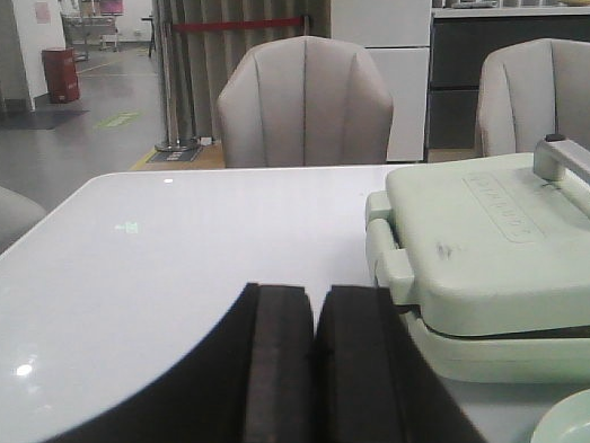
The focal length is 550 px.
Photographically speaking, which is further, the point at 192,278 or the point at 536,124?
the point at 536,124

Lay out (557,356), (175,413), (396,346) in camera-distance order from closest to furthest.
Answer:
(175,413)
(396,346)
(557,356)

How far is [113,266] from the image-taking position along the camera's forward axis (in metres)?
0.610

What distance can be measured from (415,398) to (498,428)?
325 millimetres

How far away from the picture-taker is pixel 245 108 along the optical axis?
1.531 metres

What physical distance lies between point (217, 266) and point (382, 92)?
1.020 m

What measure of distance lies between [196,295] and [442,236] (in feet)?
0.825

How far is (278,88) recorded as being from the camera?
1574 mm

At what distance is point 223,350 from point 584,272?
12.68 inches

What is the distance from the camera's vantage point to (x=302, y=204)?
76.1cm

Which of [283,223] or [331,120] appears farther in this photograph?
[331,120]

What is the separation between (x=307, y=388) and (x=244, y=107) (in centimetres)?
149.0

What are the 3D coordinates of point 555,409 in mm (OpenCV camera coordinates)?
(162, 117, 345)

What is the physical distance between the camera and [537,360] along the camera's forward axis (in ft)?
1.167

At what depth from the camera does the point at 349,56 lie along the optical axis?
5.078ft

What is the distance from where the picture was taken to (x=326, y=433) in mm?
75

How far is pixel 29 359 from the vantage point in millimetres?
462

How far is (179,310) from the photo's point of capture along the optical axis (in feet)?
1.710

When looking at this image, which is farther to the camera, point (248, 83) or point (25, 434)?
point (248, 83)

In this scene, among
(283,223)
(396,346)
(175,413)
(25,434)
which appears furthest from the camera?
(283,223)

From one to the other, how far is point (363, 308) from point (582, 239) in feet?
1.080

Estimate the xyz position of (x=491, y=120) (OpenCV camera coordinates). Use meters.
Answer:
(0.450, -0.233, 1.246)

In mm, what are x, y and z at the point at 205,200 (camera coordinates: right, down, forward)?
(-127, -31, 794)
